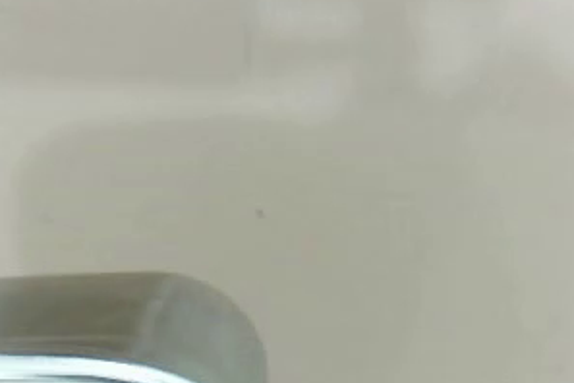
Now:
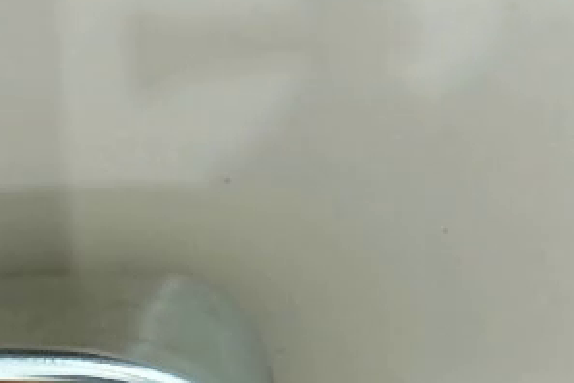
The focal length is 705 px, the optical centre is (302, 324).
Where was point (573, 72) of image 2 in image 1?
out of view
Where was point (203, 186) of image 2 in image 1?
[366, 48]
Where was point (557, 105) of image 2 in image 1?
[569, 20]
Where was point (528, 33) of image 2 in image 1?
out of view
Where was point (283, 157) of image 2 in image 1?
[413, 35]
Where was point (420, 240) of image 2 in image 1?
[489, 90]
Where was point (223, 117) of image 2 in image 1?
[381, 9]
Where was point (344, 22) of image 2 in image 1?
out of view
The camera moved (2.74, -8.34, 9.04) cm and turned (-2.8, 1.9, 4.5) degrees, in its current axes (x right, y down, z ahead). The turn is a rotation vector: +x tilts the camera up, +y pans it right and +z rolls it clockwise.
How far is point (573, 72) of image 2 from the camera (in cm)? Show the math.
Same point in image 1: out of view, so can't triangulate
Depth ≈ 13.2 cm
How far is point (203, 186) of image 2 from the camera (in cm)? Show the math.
Same point in image 1: (366, 48)
Lens distortion: too large to triangulate
Depth ≈ 14.6 cm
